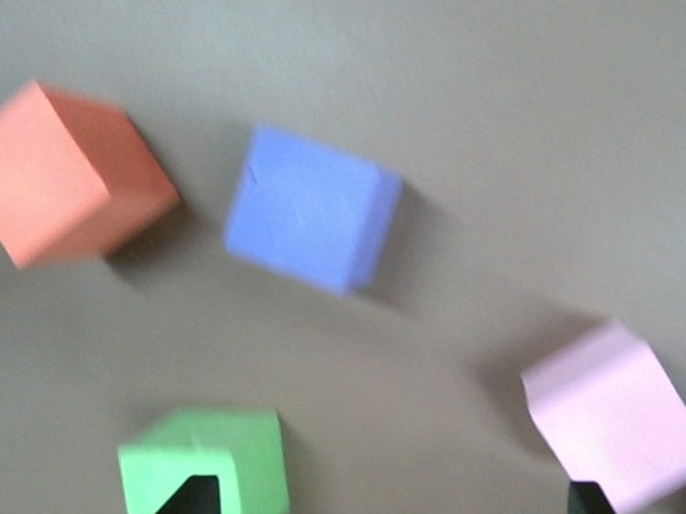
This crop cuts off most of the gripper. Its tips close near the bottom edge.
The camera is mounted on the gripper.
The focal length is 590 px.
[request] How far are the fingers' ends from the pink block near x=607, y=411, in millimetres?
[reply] About 126 mm
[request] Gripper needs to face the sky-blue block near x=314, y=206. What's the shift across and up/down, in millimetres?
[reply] Left 42 mm, then up 90 mm
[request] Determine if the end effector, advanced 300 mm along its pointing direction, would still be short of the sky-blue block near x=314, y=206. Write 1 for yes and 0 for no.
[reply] 0
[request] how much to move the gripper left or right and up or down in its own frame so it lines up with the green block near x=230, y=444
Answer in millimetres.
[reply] Left 91 mm, then down 28 mm
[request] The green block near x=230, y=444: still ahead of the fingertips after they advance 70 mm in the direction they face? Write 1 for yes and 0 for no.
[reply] 1
